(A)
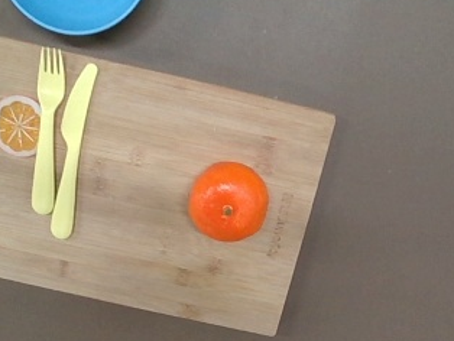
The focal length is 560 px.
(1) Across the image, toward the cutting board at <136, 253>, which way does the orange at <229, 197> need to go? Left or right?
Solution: Left.
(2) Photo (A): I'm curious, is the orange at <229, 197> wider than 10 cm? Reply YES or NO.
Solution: NO.
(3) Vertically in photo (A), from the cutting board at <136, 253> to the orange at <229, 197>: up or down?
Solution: Up.
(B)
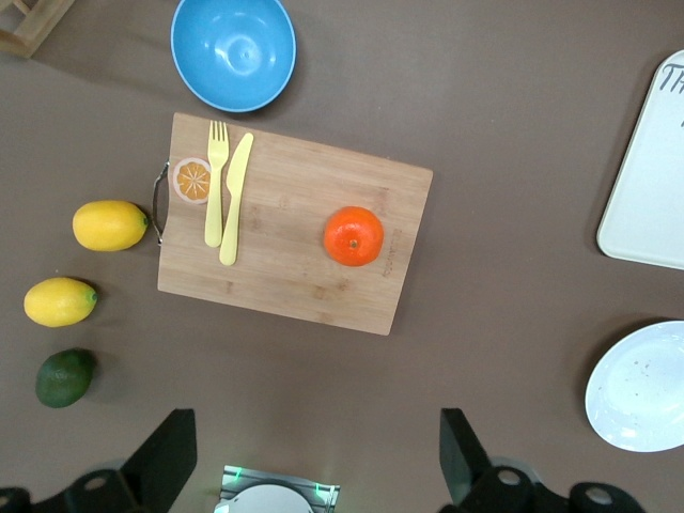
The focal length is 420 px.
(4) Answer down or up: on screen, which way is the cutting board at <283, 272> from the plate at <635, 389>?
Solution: Up.
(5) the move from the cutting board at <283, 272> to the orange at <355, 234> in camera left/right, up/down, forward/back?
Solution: 9.5 cm right, 4.7 cm up and 7.5 cm back.
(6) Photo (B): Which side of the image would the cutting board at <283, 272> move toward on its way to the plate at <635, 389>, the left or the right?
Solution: Right.
